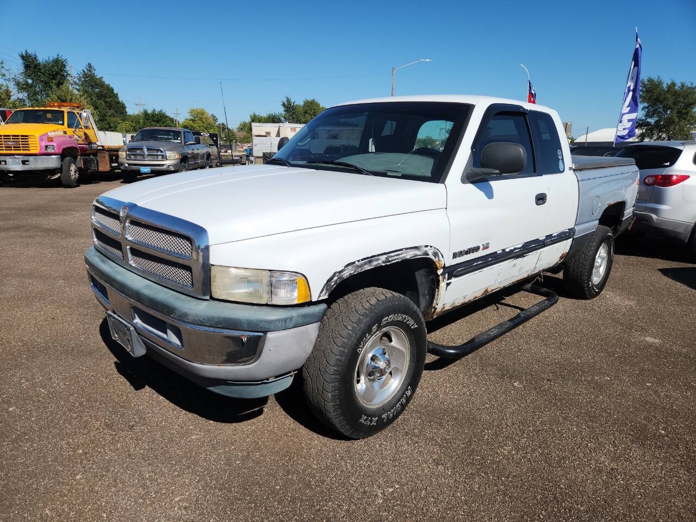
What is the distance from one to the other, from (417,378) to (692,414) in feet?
6.03

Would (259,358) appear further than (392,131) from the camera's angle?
No

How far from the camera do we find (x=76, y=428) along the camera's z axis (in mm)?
2617

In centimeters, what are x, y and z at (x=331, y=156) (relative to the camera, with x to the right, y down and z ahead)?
(-12, -78, 343)

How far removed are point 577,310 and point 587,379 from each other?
1582 millimetres

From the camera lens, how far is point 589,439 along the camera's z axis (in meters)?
2.67

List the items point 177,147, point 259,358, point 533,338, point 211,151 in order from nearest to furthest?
point 259,358 < point 533,338 < point 177,147 < point 211,151

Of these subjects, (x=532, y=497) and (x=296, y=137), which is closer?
(x=532, y=497)

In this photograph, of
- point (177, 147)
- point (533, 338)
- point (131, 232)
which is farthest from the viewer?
point (177, 147)

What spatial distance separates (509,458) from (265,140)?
953 inches

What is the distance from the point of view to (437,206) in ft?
9.07

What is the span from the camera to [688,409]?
3020mm

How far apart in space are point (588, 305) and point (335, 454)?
3.65 meters

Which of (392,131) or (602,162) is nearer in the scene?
(392,131)

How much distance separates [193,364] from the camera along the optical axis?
7.09 feet

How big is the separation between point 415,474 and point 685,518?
4.06 ft

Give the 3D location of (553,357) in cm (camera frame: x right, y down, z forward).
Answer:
(167, 78, 371)

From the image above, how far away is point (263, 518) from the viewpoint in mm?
2057

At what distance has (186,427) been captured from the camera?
8.78 ft

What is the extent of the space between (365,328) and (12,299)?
4.05 m

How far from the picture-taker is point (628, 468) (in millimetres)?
2436

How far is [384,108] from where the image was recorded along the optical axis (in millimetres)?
3592

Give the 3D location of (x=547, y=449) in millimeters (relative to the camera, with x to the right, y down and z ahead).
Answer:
(1118, 1060, 2566)
